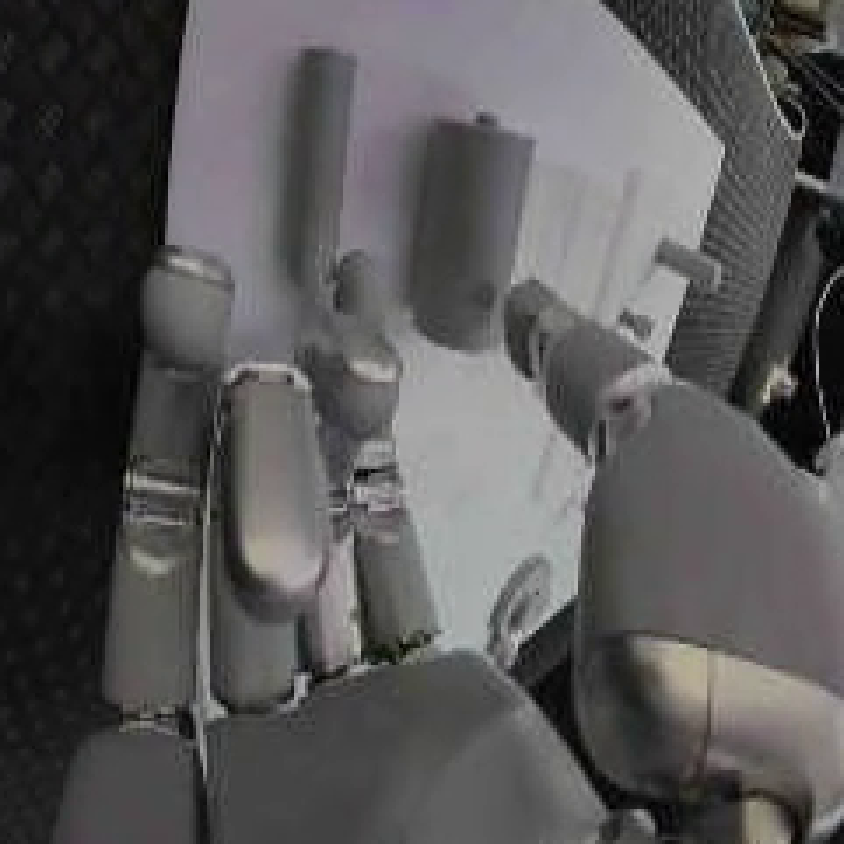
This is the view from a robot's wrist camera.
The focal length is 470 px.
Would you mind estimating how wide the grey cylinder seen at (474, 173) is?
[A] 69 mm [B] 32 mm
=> B
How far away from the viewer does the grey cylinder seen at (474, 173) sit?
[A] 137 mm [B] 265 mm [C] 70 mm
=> A
